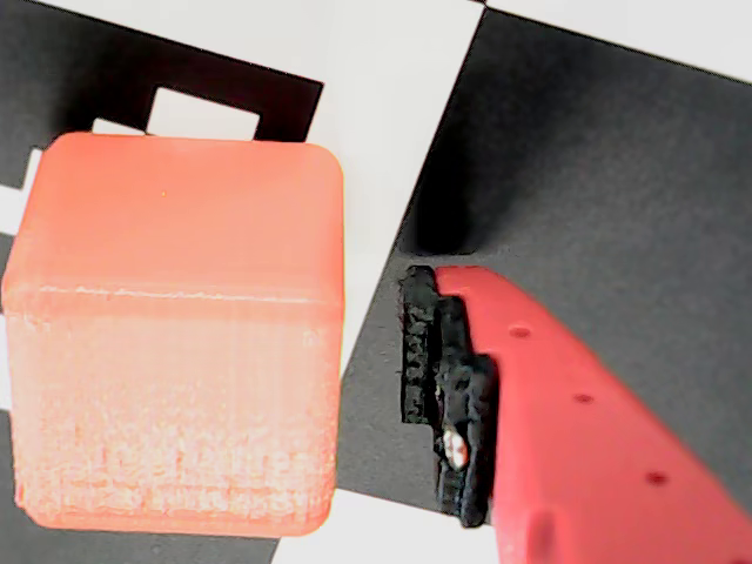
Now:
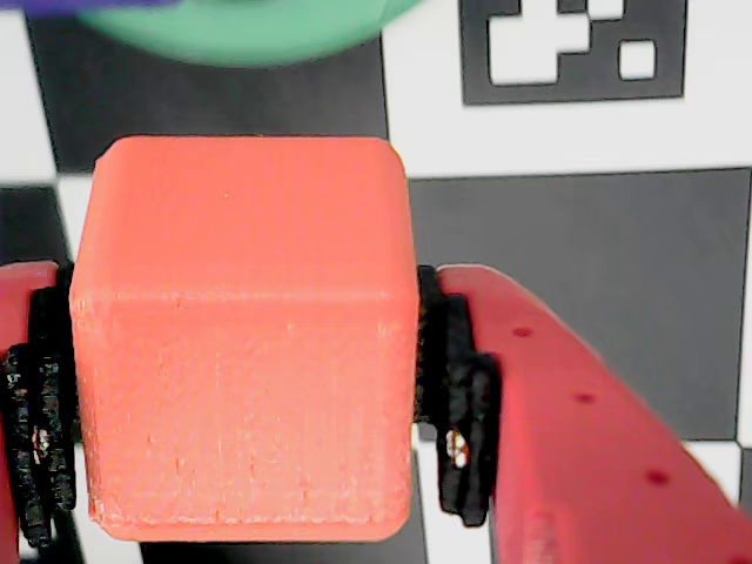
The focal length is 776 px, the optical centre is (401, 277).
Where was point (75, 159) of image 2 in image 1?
out of view
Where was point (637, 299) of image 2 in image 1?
out of view
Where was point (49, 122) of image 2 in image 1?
out of view
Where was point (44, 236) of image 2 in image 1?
out of view
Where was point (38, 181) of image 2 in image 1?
out of view
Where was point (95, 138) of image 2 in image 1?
out of view
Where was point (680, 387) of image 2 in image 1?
out of view
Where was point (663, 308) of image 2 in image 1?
out of view
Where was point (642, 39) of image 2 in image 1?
out of view
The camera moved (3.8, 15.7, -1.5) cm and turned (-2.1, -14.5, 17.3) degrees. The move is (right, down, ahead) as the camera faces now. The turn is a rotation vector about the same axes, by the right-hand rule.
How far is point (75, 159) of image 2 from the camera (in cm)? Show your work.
In image 1: out of view, so can't triangulate
Depth by eye ≈ 14.2 cm
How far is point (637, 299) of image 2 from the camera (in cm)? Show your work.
In image 1: out of view, so can't triangulate
Depth by eye ≈ 14.9 cm
